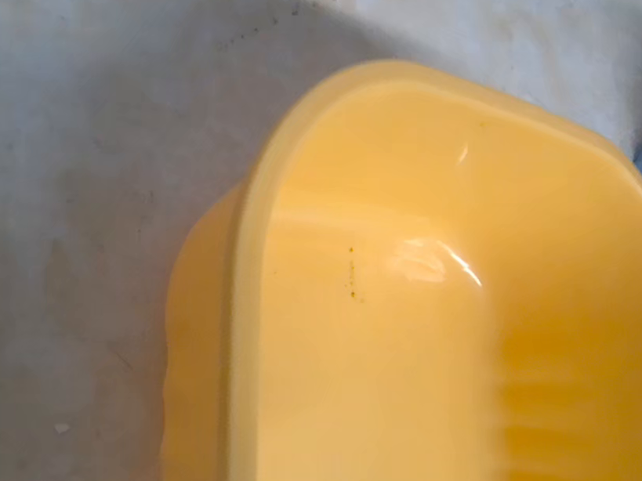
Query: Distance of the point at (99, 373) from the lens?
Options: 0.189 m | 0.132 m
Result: 0.132 m
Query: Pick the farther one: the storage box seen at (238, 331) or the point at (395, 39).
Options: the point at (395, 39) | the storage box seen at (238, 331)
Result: the point at (395, 39)
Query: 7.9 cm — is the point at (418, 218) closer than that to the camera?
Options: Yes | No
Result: No
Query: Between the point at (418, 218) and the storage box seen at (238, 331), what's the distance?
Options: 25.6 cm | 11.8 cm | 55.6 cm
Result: 11.8 cm
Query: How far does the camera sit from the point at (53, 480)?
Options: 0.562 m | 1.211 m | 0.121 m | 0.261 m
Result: 0.121 m
